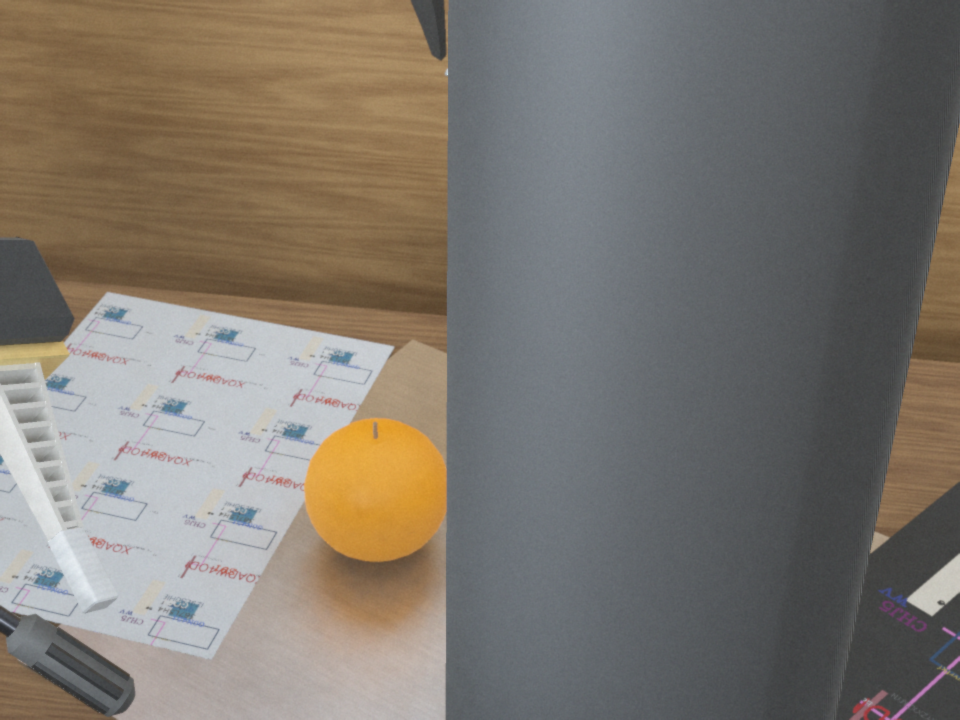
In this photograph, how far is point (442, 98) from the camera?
1.254m

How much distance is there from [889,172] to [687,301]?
34mm

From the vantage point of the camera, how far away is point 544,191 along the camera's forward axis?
0.249 meters

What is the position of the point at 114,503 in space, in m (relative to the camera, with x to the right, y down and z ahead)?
(-0.215, 0.084, 1.003)

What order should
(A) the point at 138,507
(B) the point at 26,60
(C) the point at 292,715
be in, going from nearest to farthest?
(C) the point at 292,715
(A) the point at 138,507
(B) the point at 26,60

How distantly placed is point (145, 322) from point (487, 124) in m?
0.928

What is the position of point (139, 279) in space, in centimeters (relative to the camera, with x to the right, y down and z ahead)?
(-27.8, -6.6, 139.0)

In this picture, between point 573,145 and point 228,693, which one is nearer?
point 573,145

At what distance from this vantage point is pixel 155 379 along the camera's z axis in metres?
1.101

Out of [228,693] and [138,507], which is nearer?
[228,693]

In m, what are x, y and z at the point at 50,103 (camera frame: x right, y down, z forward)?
(-0.328, -0.196, 1.303)

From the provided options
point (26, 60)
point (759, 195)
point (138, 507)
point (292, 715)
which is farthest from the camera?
point (26, 60)

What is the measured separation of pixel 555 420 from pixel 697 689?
6.2 centimetres

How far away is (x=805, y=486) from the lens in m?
0.276

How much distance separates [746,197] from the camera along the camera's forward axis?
0.238 meters

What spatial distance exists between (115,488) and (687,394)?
798mm

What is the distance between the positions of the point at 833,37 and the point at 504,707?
0.149 metres

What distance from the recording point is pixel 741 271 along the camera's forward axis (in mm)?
246

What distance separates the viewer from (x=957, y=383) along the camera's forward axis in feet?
3.655

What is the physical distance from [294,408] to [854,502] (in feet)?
2.655

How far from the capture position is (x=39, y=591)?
3.094 ft

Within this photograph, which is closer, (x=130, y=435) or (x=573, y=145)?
(x=573, y=145)

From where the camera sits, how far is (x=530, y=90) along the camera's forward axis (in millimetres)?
241
